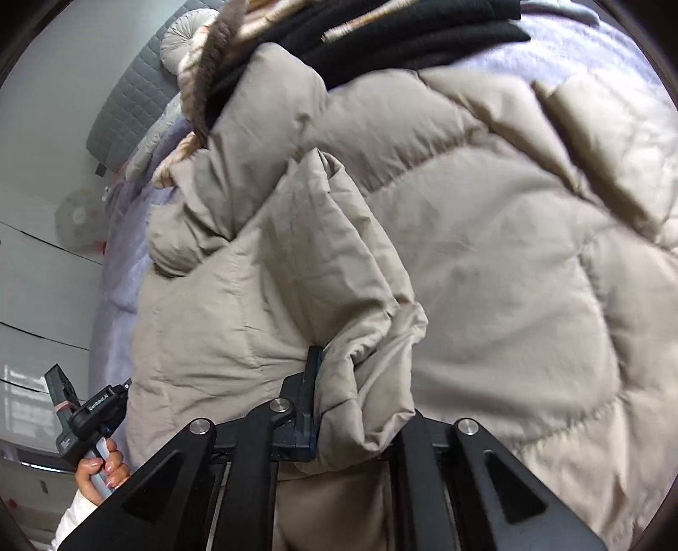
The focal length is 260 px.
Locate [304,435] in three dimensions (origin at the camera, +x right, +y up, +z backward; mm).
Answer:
(-9, -44, -69)

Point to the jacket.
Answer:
(487, 254)

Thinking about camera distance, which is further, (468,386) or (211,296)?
(211,296)

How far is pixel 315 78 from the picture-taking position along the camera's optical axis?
0.126m

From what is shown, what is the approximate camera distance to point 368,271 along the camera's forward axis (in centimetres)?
8.8

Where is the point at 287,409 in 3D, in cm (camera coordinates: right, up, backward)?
(-1.5, -3.8, -7.5)

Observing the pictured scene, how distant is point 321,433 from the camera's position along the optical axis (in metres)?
0.072

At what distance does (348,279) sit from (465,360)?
0.056 meters

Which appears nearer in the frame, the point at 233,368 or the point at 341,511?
the point at 341,511

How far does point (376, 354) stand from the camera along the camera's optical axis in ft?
0.272

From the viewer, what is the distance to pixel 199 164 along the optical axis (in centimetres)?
14.6

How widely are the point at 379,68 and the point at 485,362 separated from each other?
0.232 meters

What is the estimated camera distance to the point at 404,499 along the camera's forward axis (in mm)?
43

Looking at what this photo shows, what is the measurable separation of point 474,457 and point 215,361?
0.113 meters

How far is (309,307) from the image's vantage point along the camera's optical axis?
0.351ft

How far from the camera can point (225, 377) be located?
0.112 metres

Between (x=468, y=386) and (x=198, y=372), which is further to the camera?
(x=198, y=372)
